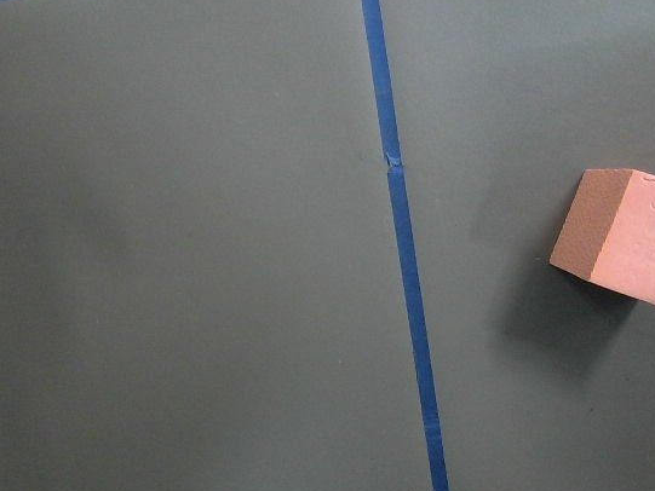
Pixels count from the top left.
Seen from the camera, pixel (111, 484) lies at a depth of 36.3 centimetres.
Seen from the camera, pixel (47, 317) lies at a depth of 35.1 centimetres.
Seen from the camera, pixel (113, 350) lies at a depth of 35.2 centimetres.
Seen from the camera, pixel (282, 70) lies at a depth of 32.5 centimetres.
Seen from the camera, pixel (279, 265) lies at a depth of 34.0 centimetres.
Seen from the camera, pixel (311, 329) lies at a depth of 34.4 centimetres.
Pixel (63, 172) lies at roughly 33.9 centimetres from the camera.
